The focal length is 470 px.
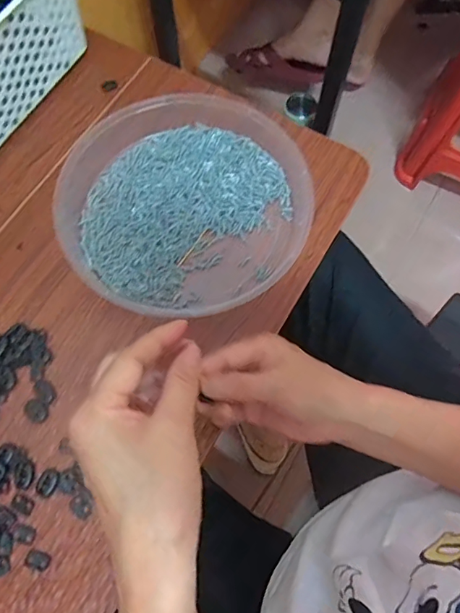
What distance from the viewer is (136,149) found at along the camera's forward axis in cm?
48.8

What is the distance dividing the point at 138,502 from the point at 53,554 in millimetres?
189

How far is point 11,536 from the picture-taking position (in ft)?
1.193

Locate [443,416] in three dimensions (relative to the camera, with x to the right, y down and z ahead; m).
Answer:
(0.164, 0.085, 0.359)

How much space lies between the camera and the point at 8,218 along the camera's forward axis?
0.467 metres

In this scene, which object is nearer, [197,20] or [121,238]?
[121,238]

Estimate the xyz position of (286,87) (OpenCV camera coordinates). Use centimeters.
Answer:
(14.3, -55.9, 119.2)

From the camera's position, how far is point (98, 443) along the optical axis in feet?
0.761

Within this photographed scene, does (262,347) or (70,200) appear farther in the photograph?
(70,200)

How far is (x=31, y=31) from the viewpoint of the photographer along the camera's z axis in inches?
17.81

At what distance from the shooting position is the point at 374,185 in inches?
44.14

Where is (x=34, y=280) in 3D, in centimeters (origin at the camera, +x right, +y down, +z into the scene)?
(-19.1, -2.5, 45.7)

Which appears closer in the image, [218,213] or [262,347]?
[262,347]

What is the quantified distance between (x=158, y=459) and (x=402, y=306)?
378 mm

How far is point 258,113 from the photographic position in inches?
18.20

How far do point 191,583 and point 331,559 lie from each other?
0.552 feet

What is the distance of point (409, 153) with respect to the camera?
3.575ft

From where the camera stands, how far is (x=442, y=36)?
50.82 inches

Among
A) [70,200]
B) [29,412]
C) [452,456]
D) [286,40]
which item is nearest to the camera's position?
[452,456]

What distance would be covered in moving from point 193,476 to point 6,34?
0.424 metres

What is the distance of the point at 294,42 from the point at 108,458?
108.7 cm

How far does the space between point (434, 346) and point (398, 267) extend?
657 mm

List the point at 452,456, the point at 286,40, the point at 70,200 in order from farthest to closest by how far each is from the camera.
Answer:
1. the point at 286,40
2. the point at 70,200
3. the point at 452,456
